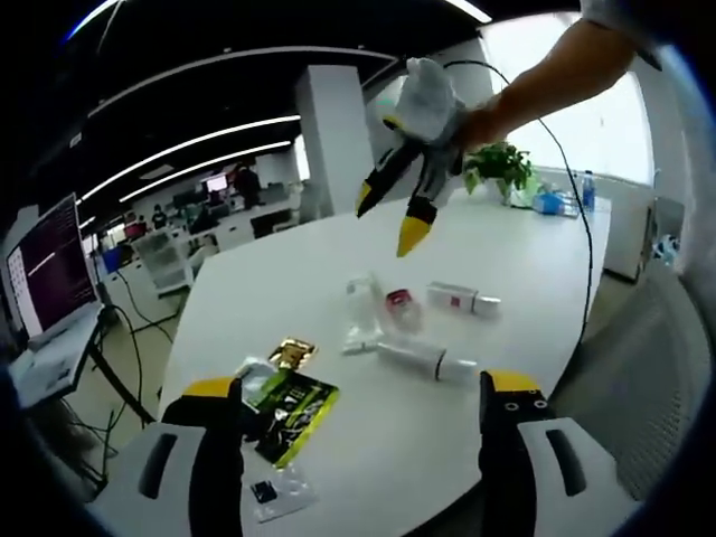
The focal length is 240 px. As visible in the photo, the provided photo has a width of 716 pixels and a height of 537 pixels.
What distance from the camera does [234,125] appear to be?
342.8 cm

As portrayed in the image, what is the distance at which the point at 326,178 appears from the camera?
2.813m

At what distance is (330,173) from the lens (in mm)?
2785

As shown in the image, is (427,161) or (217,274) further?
(217,274)

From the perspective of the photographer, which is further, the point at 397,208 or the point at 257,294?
the point at 397,208

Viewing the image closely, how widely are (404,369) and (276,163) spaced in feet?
17.647

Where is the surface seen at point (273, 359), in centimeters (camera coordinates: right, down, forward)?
(-12.5, 12.7, 30.0)

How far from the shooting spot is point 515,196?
951 mm

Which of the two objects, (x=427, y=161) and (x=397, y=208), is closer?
(x=427, y=161)

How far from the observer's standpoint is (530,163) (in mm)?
920

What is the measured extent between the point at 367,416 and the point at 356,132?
3219 mm

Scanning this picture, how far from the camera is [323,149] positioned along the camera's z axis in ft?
8.698

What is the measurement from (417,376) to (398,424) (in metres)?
0.066

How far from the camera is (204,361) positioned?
0.302 m

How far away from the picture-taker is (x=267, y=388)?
0.815 feet

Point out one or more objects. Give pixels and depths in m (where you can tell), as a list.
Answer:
- boxy white bottle (462, 298): 0.327 m
- white tube (423, 358): 0.235 m
- clear bottle (360, 300)

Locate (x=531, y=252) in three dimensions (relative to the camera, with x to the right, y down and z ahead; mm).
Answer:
(413, -41, 470)

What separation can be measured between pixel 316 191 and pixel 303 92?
68.62 inches
